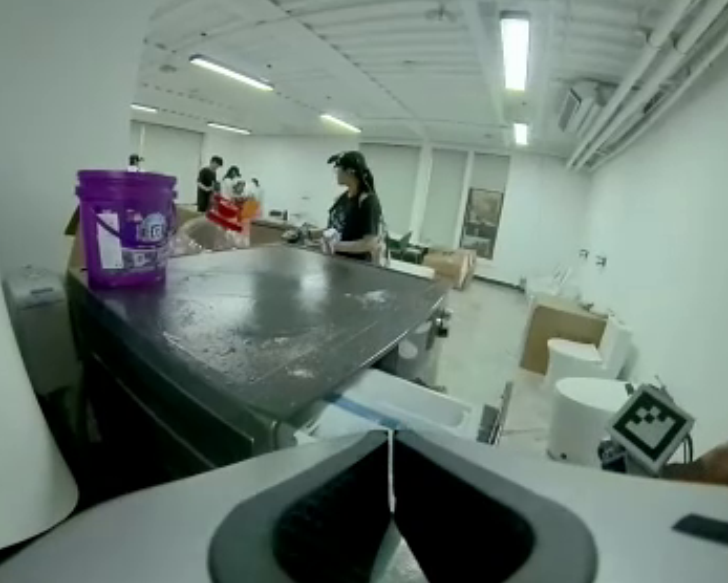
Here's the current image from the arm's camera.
Pixel (487, 32) is further than pixel (340, 288) by how much (m)? Answer in JSON.

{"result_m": 1.3}

Roughly how much farther back than the purple bucket at (129, 229) is pixel (617, 368) (m)? Answer in JSON.

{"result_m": 1.6}

Say the depth of pixel (557, 72). [m] Answer in JSON.

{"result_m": 2.4}

For pixel (590, 158) and the drawer at (401, 403), which is farther from the camera? Answer in JSON.

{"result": "pixel (590, 158)"}

If I'm looking through this camera, how far away is pixel (219, 7) (m)? Answer in JSON.

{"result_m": 2.1}

Tell me how far it is between the drawer at (401, 403) and the purple bucket at (129, 229). [m] Answer in JSON.

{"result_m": 0.4}

